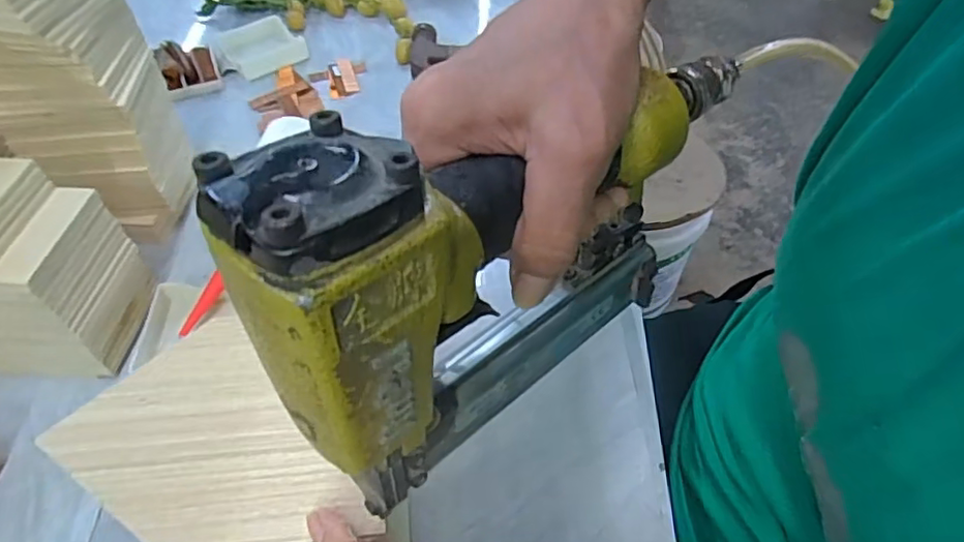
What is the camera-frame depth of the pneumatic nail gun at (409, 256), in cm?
22.6
